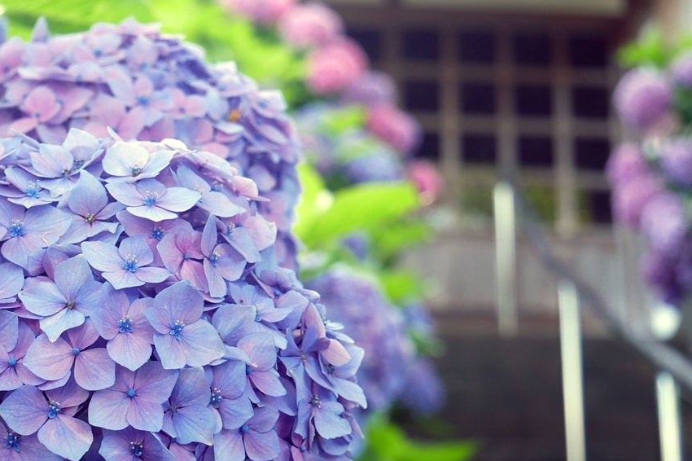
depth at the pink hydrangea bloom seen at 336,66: 350 centimeters
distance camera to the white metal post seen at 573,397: 478 centimeters
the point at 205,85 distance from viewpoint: 151 centimeters
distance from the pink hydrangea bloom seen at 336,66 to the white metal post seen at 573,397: 173 centimeters
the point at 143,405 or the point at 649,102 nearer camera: the point at 143,405
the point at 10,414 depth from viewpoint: 127 centimeters
